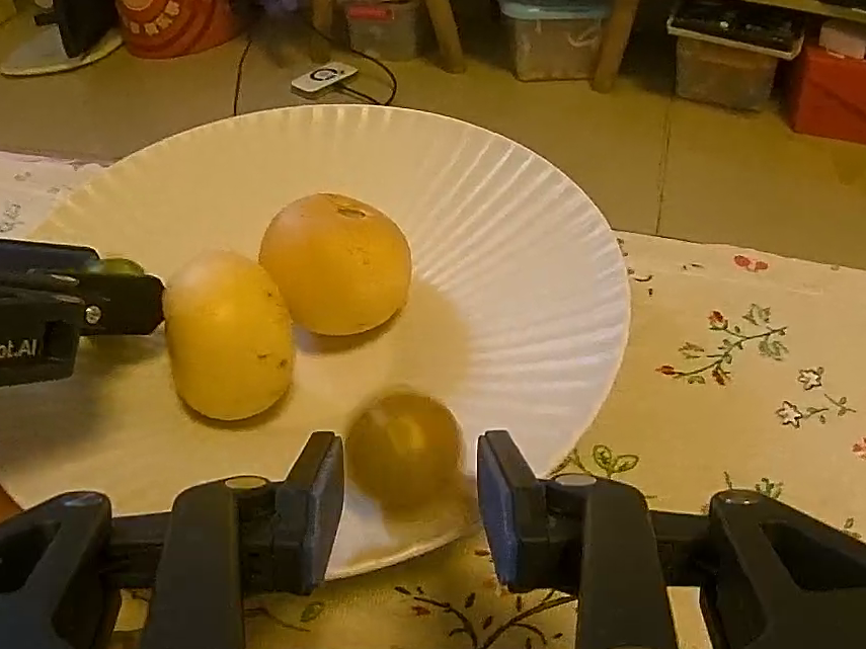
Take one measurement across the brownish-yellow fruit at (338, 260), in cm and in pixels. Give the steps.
True span ≈ 5.0 cm
Edges: (302, 198), (377, 326)
Apparent span = √((377 − 302)² + (326 − 198)²) = 148 px
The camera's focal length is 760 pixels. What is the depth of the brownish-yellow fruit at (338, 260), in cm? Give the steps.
Depth = focal length × true span / apparent span = 760 × 5.0 / 148 = 25.7 cm
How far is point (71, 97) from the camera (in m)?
1.205
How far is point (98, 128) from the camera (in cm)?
110.8
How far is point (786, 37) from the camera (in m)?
0.883
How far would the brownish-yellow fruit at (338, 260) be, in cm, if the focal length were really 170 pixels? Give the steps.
Depth = focal length × true span / apparent span = 170 × 5.0 / 148 = 5.7 cm
